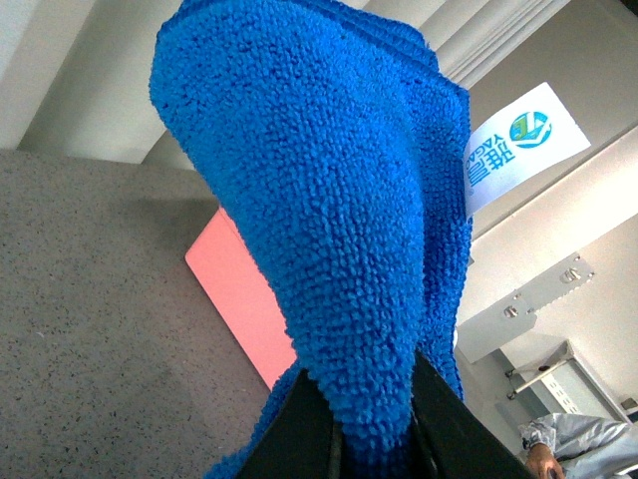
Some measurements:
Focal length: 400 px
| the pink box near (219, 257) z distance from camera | 46.2 centimetres. |
